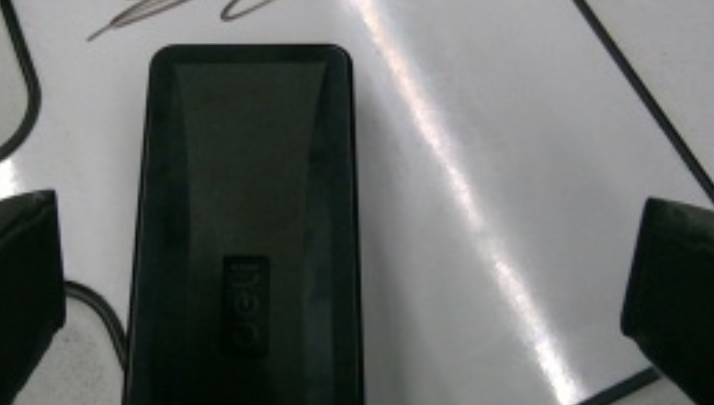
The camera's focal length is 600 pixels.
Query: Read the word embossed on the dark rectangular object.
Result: deli
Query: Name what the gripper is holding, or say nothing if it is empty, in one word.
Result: Nothing
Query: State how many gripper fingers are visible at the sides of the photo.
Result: Two fingers
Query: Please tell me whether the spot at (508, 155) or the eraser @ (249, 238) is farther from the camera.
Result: The spot at (508, 155)
